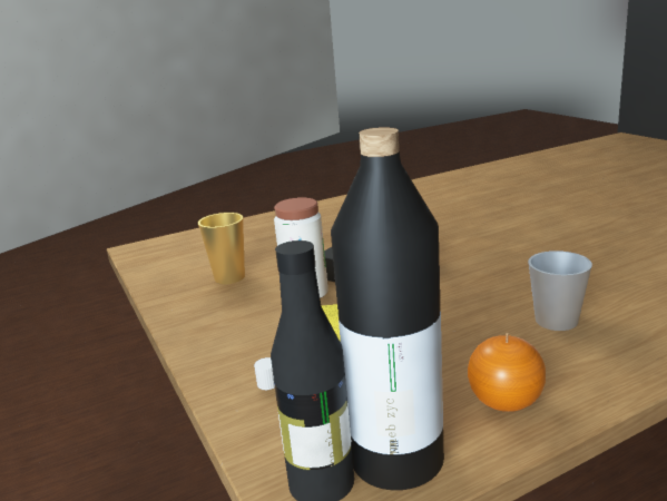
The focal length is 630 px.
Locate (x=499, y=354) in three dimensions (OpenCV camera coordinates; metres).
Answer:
(0.165, 0.104, 0.619)

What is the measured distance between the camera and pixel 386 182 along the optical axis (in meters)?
0.476

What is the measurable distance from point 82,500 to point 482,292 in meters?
1.407

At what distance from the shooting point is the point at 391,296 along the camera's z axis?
1.595 ft

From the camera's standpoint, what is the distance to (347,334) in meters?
0.521

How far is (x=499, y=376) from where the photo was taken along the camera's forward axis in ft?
2.000

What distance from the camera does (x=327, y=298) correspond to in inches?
36.43

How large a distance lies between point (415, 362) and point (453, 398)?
0.612ft

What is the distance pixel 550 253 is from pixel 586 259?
0.047 metres

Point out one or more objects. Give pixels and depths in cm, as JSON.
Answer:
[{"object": "cup", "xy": [224, 246], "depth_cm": 97.5}, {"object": "bottle", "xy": [390, 320], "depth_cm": 49.4}, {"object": "cap", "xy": [264, 374], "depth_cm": 71.5}]

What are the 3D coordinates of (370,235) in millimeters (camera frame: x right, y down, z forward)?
(28, -11, 474)

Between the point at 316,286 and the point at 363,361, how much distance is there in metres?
0.075

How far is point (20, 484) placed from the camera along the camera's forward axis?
1.863 meters

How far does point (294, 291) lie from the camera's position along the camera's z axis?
48.9cm

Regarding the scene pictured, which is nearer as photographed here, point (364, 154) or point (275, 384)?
point (364, 154)

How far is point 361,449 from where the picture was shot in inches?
22.01

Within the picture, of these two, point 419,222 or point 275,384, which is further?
point 275,384
